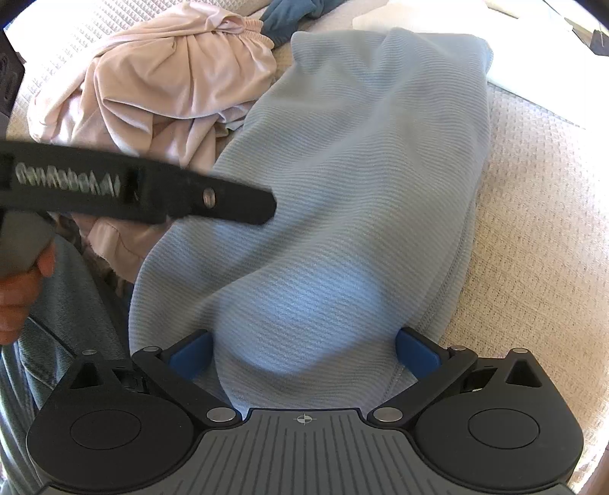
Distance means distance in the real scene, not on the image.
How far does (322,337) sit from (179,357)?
5.2 cm

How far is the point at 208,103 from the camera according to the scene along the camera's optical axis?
215 mm

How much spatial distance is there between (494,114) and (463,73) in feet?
0.31

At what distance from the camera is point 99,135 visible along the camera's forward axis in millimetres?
170

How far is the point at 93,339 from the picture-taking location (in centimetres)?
16.5

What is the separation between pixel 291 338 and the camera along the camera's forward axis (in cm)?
10.2

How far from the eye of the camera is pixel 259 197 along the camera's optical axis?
0.11 m

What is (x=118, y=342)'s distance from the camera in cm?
17.9

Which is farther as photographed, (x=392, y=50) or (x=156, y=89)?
(x=156, y=89)

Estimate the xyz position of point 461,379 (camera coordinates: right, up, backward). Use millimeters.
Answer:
(44, -33, -68)

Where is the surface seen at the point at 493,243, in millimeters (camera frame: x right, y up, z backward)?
(120, 13, -156)

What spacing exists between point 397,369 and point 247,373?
6.1 cm

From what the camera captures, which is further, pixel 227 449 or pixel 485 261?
pixel 485 261

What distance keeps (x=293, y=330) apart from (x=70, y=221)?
25.8cm

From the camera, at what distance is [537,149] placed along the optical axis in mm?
160

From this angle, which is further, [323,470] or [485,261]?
[485,261]

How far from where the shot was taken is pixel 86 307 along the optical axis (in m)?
0.17

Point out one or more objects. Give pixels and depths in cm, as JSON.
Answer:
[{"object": "cream textured bedspread", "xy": [533, 190], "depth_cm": 15.5}]
